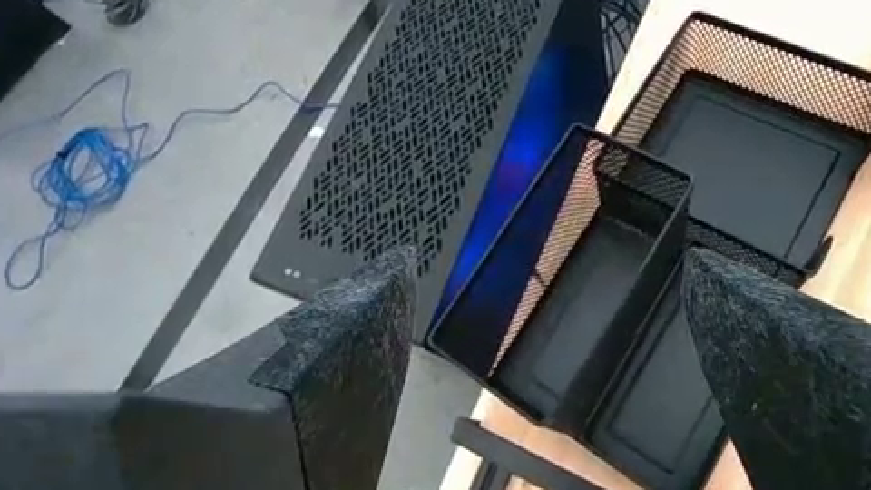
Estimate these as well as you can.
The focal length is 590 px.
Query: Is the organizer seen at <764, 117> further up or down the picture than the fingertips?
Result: Up
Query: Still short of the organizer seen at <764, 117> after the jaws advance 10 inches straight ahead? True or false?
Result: False
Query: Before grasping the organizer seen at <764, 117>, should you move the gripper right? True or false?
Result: True
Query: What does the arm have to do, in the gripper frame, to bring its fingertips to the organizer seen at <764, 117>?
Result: Right: 5.2 inches, then down: 0.9 inches, then forward: 8.5 inches
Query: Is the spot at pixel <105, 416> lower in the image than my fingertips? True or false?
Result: True
